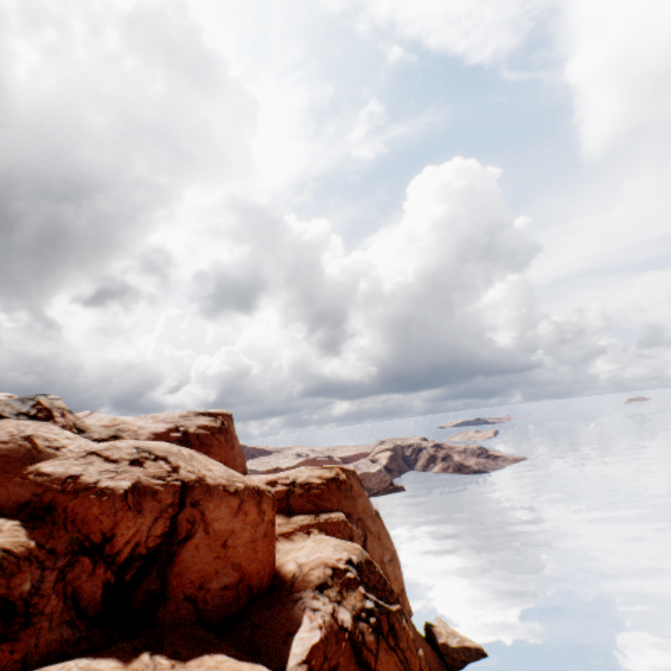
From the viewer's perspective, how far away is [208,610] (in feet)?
89.1

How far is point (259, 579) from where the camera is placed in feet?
99.2

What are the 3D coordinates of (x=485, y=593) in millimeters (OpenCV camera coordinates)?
(19471, 34404, 56982)

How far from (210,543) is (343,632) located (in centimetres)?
1029

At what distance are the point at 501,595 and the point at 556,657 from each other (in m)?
14.2

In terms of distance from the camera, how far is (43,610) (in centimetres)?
1920

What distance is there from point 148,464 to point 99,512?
558 cm

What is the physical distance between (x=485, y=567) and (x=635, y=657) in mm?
25660

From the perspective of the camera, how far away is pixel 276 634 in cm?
2573

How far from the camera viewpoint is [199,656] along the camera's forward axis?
66.6 feet

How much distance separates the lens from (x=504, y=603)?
177ft

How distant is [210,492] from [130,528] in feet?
21.6

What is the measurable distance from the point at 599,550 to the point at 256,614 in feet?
202

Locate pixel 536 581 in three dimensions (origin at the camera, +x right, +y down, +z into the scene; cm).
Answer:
(2692, 3367, 5921)

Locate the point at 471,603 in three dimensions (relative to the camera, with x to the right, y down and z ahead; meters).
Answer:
(17.02, 34.40, 54.68)

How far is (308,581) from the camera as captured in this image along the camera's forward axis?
1185 inches

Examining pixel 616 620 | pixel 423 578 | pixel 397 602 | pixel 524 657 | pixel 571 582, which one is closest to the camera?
pixel 397 602

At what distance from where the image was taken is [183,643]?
20905 millimetres

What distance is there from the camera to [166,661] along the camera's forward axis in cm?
1891

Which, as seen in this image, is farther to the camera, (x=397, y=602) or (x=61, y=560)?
(x=397, y=602)

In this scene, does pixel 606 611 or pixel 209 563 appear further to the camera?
pixel 606 611

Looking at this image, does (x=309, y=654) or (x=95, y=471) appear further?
(x=95, y=471)

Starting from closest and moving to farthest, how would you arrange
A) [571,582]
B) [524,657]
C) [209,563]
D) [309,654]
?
1. [309,654]
2. [209,563]
3. [524,657]
4. [571,582]
